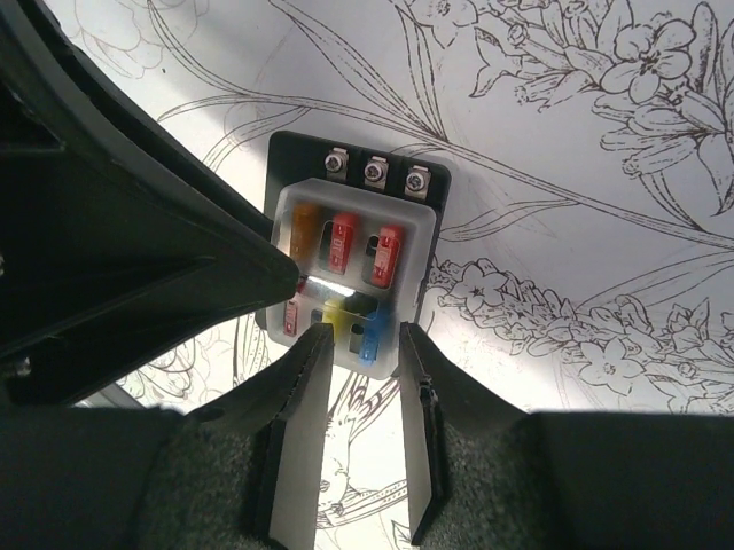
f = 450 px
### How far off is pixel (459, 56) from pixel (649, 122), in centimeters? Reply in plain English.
The 3D distance between pixel (649, 122) and pixel (459, 56) comes to 6 centimeters.

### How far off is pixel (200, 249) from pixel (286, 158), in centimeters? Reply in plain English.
The 3D distance between pixel (286, 158) and pixel (200, 249) comes to 7 centimeters.

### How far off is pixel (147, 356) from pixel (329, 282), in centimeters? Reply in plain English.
The 3D distance between pixel (329, 282) and pixel (147, 356) comes to 6 centimeters.

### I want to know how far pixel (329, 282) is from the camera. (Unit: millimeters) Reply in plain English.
Pixel (329, 282) sits 152 millimeters from the camera.

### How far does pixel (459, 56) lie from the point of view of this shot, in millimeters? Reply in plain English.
Pixel (459, 56) has a depth from the camera of 143 millimeters.

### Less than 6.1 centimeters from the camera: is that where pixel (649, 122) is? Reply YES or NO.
NO

